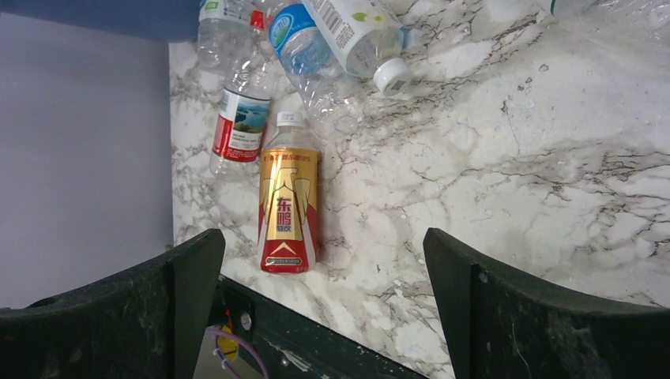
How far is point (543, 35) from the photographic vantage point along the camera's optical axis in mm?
243

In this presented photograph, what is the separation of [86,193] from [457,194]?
28.73 inches

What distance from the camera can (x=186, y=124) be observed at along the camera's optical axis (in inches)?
27.33

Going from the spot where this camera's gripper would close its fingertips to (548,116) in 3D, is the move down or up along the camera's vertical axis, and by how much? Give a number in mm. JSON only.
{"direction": "up", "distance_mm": 72}

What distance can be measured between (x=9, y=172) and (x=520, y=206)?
811 millimetres

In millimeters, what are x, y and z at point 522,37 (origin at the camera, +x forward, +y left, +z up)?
(252, -138, 115)

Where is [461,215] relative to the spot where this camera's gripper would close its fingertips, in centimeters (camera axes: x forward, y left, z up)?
(14.5, -11.3, -0.2)

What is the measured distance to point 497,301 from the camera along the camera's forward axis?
0.08 metres

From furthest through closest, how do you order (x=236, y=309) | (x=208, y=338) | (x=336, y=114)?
(x=208, y=338), (x=236, y=309), (x=336, y=114)

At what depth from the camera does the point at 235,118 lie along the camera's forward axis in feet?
1.46

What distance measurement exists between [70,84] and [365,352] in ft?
2.40

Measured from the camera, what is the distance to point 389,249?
35.0 cm

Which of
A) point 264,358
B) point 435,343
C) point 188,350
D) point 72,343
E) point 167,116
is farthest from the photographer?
point 167,116

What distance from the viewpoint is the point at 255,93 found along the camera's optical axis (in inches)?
17.57

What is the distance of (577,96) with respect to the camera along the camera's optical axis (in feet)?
0.76

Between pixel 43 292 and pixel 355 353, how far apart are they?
64.2 centimetres

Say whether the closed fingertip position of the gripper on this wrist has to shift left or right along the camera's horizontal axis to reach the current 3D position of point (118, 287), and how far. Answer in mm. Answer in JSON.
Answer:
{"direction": "left", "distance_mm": 47}

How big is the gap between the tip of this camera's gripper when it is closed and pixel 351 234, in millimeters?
239

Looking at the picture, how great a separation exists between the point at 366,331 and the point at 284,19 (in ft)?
1.14

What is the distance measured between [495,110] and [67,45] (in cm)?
78.2

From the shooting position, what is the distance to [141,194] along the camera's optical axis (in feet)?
2.50

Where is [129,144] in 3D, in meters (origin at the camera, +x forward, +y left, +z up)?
(0.736, 0.451, 0.104)

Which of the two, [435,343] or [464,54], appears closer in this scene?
[464,54]

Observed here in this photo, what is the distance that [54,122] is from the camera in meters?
0.65

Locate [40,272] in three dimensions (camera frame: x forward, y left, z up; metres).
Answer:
(0.650, 0.570, -0.156)

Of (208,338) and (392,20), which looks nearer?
(392,20)

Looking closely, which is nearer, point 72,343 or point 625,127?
point 72,343
